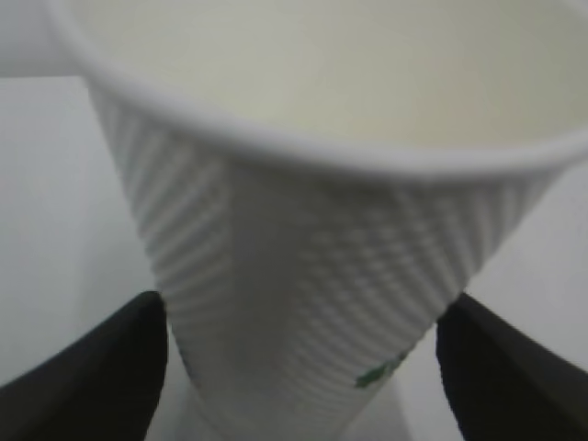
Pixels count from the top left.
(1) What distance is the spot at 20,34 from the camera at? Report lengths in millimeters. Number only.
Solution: 265
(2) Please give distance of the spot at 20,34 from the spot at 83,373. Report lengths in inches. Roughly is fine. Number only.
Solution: 10
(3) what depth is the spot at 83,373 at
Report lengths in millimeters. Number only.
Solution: 77
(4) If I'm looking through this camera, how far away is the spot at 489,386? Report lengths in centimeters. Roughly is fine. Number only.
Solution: 9
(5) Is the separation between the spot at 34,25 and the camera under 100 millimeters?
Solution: Nope
